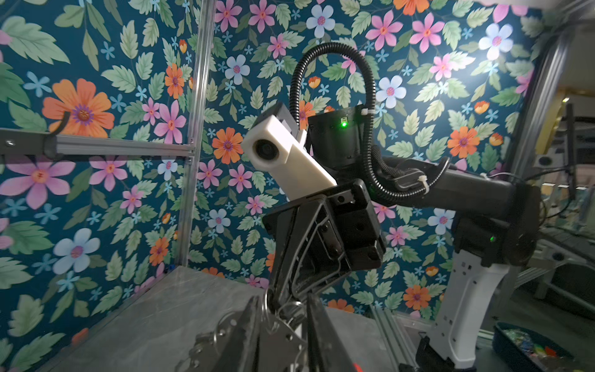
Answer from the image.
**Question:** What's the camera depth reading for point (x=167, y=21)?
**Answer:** 54.9 cm

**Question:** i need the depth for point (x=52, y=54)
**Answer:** 34.0 cm

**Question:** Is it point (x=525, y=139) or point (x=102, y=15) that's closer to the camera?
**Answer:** point (x=102, y=15)

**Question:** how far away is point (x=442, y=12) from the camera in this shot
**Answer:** 60.6 cm

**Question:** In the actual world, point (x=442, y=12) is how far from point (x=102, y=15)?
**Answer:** 85.0 cm

